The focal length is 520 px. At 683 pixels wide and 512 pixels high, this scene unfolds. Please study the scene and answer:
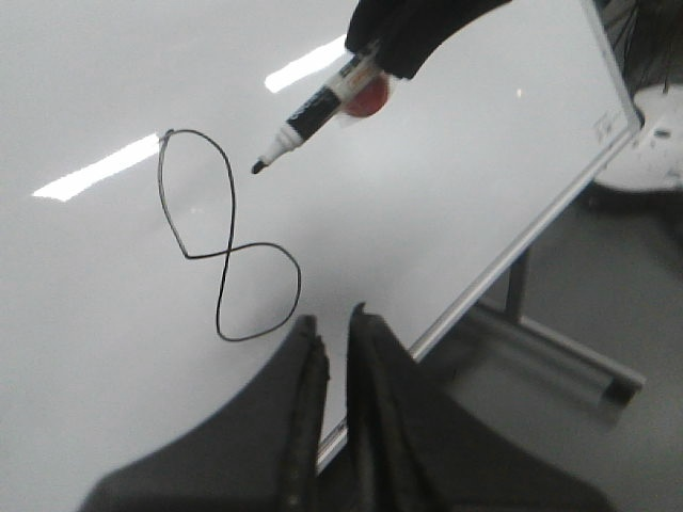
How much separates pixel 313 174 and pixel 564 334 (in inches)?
43.73

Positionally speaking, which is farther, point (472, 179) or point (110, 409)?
point (472, 179)

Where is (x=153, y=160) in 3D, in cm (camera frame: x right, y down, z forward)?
(-13.2, -5.0, 36.8)

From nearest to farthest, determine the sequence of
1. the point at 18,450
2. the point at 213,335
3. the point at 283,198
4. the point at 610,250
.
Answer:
the point at 18,450
the point at 213,335
the point at 283,198
the point at 610,250

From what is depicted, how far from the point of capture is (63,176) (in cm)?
33.6

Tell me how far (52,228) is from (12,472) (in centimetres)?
14.6

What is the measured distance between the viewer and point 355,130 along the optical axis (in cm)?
46.5

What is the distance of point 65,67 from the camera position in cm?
34.0

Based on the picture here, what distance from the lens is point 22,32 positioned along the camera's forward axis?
1.071 ft

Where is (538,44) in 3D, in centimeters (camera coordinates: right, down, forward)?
(22.9, -22.0, 61.7)

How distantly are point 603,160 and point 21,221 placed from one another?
65.6cm

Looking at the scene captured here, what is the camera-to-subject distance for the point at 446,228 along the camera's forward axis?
0.523 m

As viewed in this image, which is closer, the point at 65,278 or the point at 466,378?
the point at 65,278

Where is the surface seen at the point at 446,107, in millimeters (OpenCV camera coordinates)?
(105, -126, 526)

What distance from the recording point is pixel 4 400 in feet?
1.020

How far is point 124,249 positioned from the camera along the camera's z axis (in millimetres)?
353

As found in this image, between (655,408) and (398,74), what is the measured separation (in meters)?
1.232

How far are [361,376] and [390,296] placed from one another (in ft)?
1.247

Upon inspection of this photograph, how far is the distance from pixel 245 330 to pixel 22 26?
24.9 cm

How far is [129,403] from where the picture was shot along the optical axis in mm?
351

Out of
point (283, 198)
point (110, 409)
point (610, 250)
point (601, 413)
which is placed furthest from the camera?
point (610, 250)

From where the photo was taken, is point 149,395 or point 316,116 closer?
point 316,116

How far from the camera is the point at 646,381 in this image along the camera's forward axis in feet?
4.013
